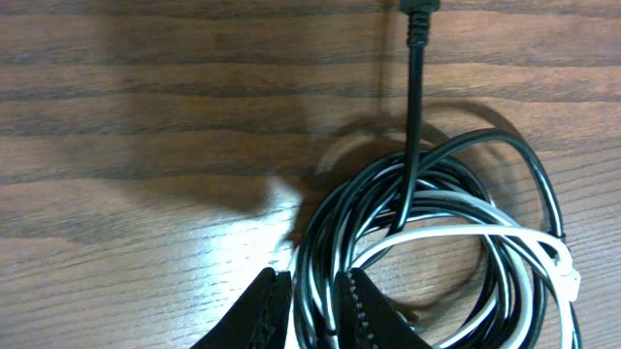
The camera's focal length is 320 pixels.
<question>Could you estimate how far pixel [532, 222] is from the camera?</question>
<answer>Roughly 144 mm from the viewpoint.</answer>
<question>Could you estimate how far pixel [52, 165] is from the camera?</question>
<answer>Roughly 96 mm from the viewpoint.</answer>
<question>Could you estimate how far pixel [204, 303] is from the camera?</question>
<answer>Roughly 121 mm from the viewpoint.</answer>
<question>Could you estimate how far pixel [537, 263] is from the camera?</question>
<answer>Roughly 105 mm from the viewpoint.</answer>
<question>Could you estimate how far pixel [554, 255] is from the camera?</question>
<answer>Roughly 108 mm from the viewpoint.</answer>
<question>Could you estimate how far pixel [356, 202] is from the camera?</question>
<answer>Roughly 108 mm from the viewpoint.</answer>
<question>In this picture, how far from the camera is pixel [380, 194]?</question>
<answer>Around 107 mm.</answer>
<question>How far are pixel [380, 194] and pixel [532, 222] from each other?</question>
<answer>Around 87 mm, point to point.</answer>
